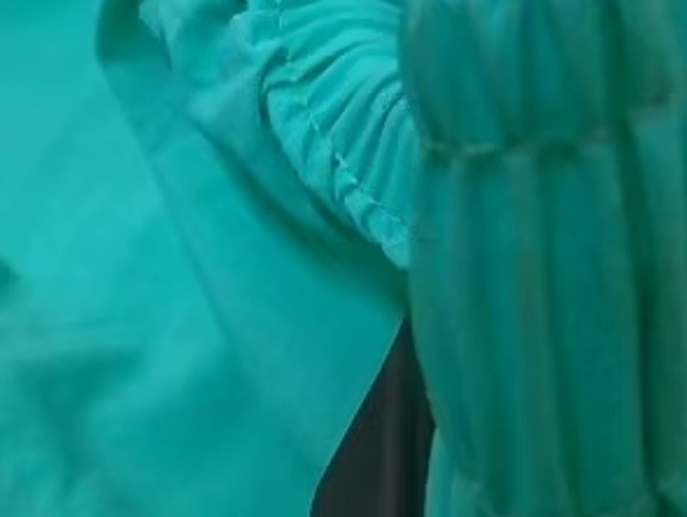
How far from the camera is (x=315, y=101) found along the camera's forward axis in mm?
99

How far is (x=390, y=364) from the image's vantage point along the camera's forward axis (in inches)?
2.94

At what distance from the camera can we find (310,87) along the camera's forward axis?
10.0 centimetres

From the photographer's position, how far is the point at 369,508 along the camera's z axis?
65 mm

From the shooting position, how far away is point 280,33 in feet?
0.346

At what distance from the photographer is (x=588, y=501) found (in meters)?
0.055

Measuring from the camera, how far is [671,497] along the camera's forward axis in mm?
56
